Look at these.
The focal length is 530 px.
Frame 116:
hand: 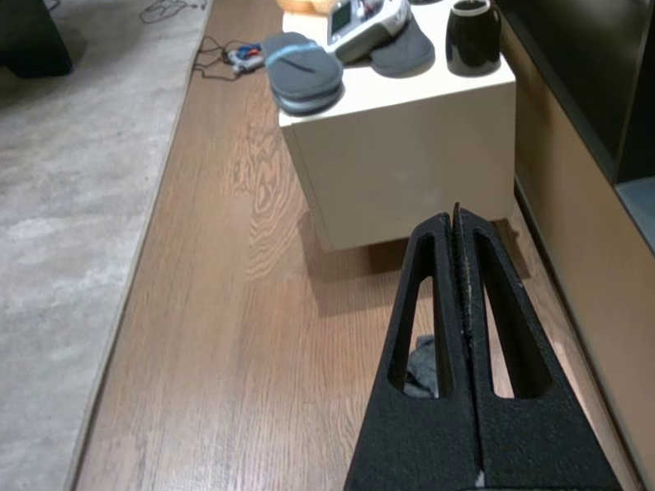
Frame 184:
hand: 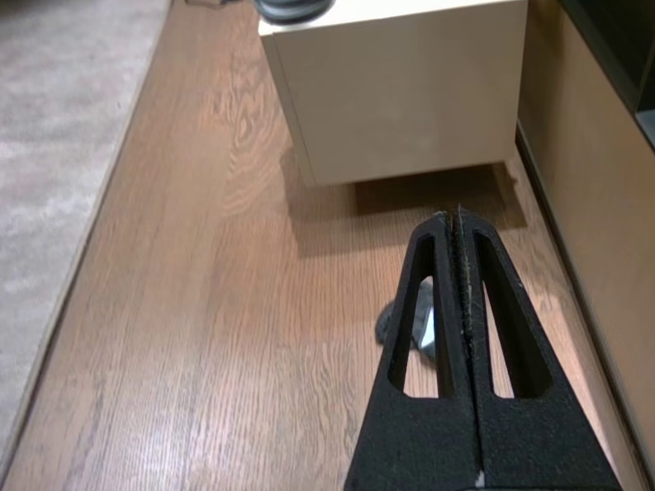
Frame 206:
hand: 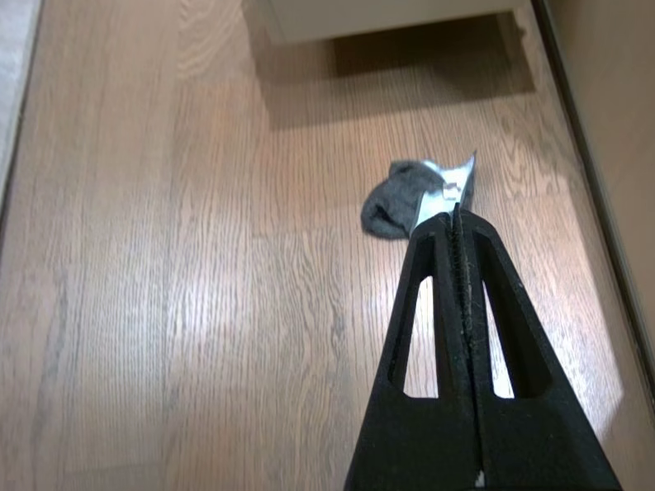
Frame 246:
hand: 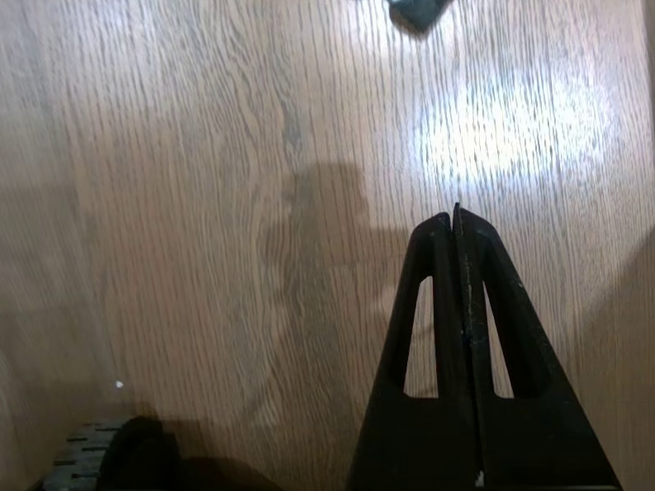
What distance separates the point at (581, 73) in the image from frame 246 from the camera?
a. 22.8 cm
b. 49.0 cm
b
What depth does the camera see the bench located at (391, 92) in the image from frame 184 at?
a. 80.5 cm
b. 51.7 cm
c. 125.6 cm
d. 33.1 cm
a
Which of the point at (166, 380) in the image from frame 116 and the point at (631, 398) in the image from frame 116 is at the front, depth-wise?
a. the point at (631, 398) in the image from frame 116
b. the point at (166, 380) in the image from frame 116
a
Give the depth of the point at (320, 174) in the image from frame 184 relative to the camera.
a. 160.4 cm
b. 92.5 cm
b
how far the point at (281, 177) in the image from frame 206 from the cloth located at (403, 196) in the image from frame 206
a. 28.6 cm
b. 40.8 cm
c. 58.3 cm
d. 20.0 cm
d
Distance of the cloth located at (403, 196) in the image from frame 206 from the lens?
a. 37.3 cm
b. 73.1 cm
b
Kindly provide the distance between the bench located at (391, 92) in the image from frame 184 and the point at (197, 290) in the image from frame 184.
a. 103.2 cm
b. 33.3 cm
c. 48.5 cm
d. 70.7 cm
c
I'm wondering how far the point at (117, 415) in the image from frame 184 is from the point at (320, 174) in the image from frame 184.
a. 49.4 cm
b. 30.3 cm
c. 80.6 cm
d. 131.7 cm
a
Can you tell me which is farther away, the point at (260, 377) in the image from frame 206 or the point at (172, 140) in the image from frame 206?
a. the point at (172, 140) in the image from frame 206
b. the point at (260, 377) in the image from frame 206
a
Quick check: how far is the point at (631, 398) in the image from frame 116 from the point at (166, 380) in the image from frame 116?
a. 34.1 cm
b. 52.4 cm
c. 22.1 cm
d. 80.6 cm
d
